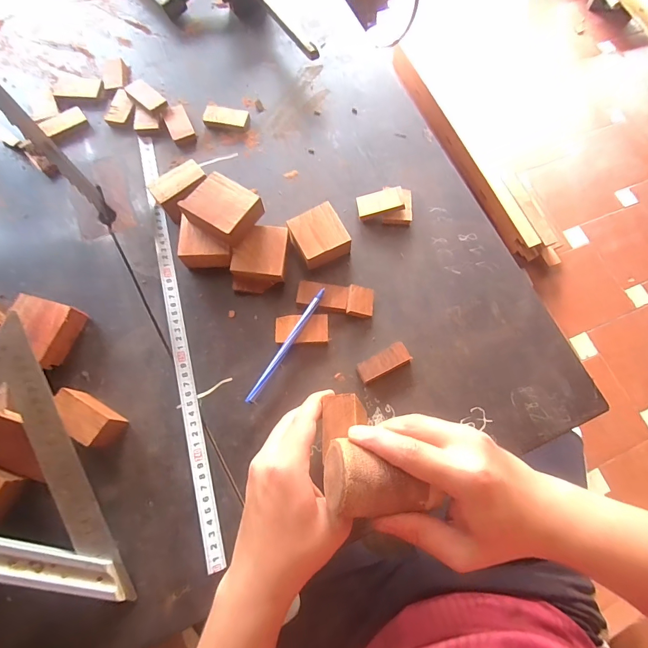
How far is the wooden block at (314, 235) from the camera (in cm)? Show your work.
Endpoints: (307, 210), (332, 261)
True span ≈ 6.4 cm
Span in pixels = sqrt((332 - 307)^2 + (261 - 210)^2) = 57 px
Focal length ≈ 370 px
Distance from the camera = focal length * true span / span in pixels = 370 * 6.4 / 57 = 41.5 cm
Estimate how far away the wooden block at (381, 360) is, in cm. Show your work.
Endpoints: (358, 375), (408, 350)
True span ≈ 5.7 cm
Span in pixels = sqrt((408 - 358)^2 + (375 - 350)^2) = 56 px
Distance from the camera = focal length * true span / span in pixels = 370 * 5.7 / 56 = 37.7 cm
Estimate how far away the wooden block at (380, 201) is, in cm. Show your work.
Endpoints: (357, 209), (402, 196)
True span ≈ 5.5 cm
Span in pixels = sqrt((402 - 357)^2 + (209 - 196)^2) = 47 px
Distance from the camera = focal length * true span / span in pixels = 370 * 5.5 / 47 = 43.3 cm
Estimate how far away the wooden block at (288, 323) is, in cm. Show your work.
Endpoints: (274, 329), (329, 329)
True span ≈ 5.7 cm
Span in pixels = 329 - 274 = 55 px
Distance from the camera = focal length * true span / span in pixels = 370 * 5.7 / 55 = 38.3 cm
